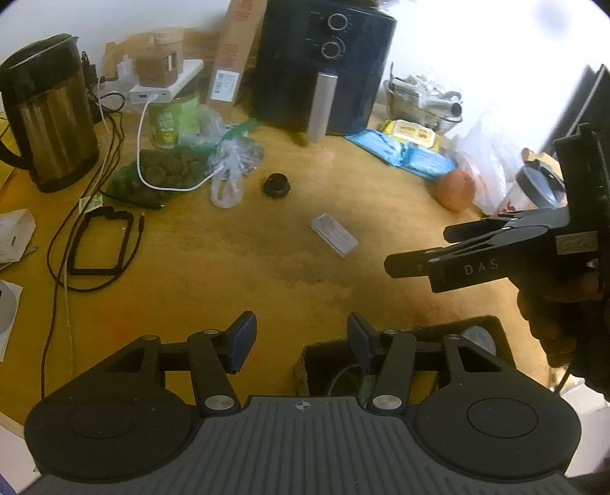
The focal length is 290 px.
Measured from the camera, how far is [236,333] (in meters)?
0.12

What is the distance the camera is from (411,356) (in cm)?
8.2

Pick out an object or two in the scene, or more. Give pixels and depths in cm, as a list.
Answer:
- yellow counter (229,274): 33.1 cm
- dark open box (492,328): 26.6 cm

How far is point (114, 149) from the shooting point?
435 millimetres

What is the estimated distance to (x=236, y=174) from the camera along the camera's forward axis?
0.42m

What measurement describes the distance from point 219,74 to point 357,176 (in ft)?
1.02

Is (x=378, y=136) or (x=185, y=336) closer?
(x=185, y=336)

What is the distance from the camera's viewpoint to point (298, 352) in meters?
0.29

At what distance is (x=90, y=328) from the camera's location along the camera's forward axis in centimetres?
25.3

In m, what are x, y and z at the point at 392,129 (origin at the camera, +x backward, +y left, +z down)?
(-0.578, -0.205, -0.284)

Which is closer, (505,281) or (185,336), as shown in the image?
(185,336)

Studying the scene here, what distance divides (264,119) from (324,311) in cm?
41.2

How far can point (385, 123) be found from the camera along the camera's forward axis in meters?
0.61

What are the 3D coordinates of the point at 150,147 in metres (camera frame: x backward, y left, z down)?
(-0.450, 0.283, -0.200)

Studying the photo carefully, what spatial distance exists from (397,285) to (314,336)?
138mm

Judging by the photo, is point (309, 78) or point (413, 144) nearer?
point (309, 78)

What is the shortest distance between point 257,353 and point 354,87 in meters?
0.48

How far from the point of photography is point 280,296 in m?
0.33
